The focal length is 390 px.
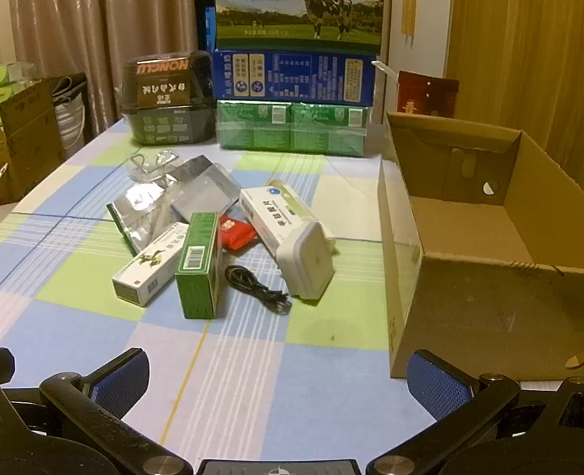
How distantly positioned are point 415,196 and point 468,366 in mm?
324

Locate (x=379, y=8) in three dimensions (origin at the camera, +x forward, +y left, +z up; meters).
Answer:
(0.522, -0.135, 0.351)

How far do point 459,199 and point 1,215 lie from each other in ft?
3.58

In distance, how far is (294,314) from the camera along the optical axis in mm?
376

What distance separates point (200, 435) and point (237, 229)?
0.25 meters

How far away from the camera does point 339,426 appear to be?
0.904ft

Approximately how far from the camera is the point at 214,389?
0.30 metres

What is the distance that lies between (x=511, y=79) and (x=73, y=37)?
1.75m

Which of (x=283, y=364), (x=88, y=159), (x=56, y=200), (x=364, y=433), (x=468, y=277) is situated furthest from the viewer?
(x=88, y=159)

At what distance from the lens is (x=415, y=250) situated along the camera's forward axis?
259 mm

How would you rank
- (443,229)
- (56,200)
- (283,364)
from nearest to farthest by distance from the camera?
(283,364) → (443,229) → (56,200)

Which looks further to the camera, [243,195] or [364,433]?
[243,195]

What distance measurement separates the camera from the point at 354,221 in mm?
512

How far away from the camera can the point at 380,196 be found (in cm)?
52.4

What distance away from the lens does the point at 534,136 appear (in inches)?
31.34

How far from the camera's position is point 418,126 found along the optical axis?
502mm

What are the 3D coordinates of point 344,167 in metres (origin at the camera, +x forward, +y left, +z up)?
(0.645, -0.088, 0.116)

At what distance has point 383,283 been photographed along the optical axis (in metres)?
0.41

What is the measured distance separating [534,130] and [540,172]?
475 millimetres

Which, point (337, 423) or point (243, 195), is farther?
point (243, 195)

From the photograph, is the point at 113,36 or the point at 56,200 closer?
the point at 56,200

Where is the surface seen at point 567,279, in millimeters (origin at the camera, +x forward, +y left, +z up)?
(229, -196, -27)

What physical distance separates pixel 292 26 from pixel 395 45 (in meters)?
0.87
